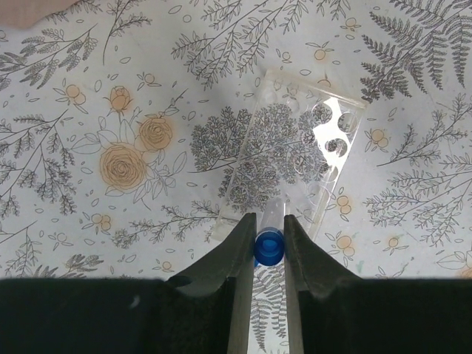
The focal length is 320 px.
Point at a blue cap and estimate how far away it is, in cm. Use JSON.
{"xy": [270, 243], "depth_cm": 12.7}
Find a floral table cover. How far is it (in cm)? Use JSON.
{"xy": [106, 94], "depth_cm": 25.6}
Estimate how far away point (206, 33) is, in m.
0.248
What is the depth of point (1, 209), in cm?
27.2
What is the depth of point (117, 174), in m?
0.266
